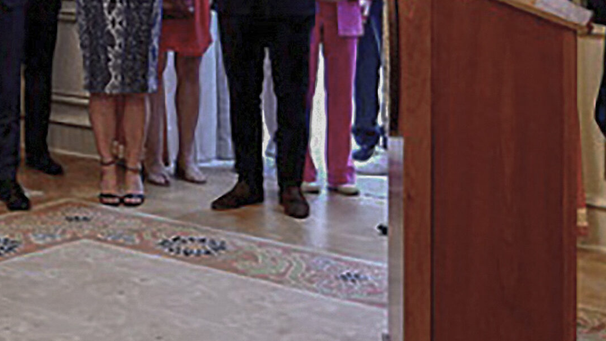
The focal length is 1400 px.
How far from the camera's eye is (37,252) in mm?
4976

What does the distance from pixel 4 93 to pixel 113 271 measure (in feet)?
4.25

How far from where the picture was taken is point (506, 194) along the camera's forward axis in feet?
9.90

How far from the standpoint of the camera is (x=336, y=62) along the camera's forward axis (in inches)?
237

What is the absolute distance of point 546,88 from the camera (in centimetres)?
298

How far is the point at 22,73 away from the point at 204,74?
879mm

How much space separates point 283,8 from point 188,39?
77 centimetres

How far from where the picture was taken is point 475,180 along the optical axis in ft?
9.93

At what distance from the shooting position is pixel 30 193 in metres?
5.98

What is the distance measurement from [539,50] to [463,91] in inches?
7.0

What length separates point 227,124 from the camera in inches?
267

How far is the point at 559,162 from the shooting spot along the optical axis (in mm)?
2998

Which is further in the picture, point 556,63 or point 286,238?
point 286,238

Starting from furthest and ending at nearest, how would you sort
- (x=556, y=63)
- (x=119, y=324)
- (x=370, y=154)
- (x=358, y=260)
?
1. (x=370, y=154)
2. (x=358, y=260)
3. (x=119, y=324)
4. (x=556, y=63)

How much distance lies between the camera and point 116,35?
575 centimetres

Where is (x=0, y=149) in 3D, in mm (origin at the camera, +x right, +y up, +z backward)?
(-1238, 82, -5695)

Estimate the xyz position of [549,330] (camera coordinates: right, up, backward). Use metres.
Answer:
(0.52, -0.34, -3.04)

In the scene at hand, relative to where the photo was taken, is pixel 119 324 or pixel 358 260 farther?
pixel 358 260

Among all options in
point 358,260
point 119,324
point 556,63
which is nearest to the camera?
point 556,63

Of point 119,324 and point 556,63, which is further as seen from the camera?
point 119,324

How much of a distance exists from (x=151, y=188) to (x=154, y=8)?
0.82 meters

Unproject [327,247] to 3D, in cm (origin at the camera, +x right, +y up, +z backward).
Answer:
(9, -28, -510)

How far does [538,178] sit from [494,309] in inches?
11.6
